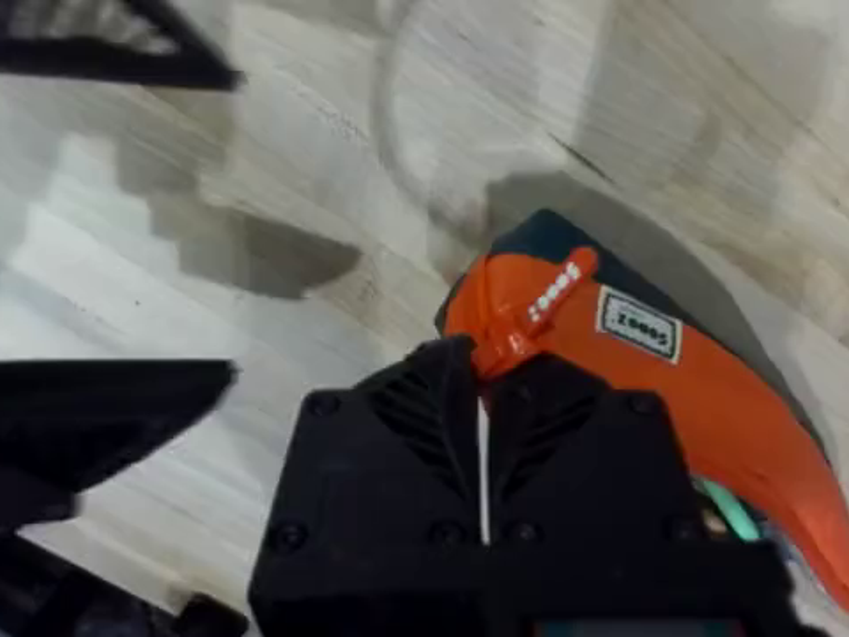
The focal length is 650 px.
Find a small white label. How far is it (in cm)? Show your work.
Pixel: (634, 321)
Edge pixels: (599, 307), (680, 342)
Apparent size = √((680 - 599)² + (342 - 307)²) = 88 px
Real size ≈ 3.1 cm
Distance from the camera = focal length · real size / apparent size = 650 · 3.1 / 88 = 22.9 cm
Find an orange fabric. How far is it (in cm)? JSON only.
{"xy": [750, 450], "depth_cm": 21.7}
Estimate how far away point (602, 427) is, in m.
0.155
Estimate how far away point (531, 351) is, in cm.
18.3
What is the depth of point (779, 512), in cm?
21.9
